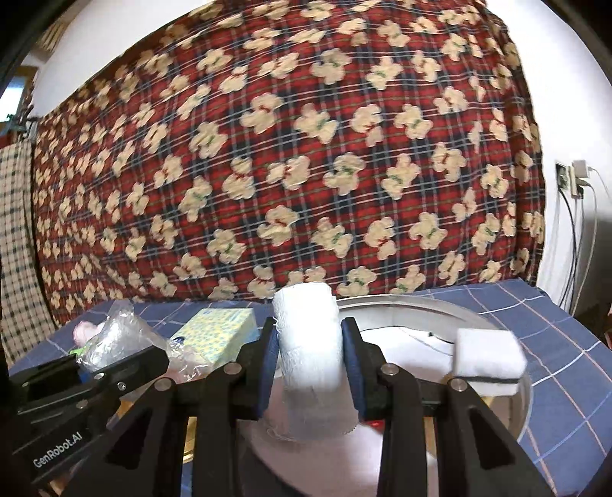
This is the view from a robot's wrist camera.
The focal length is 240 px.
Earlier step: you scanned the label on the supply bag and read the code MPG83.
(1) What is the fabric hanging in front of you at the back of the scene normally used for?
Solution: A hanging cloth like that is normally used to cover or screen off an area.
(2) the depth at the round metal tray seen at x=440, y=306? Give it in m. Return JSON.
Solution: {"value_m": 0.262}
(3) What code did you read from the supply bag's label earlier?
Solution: MPG83
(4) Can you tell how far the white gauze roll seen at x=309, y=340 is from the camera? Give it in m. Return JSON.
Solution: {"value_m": 0.102}
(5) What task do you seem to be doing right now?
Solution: Picking up or placing a white roll
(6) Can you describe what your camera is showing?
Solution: Black gripper fingers are around a white roll over a table with a blue cloth, with a round metal container, a clear plastic bag and a patterned box nearby, and a red plaid floral cloth hanging behind.
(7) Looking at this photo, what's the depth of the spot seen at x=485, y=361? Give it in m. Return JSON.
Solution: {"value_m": 0.109}
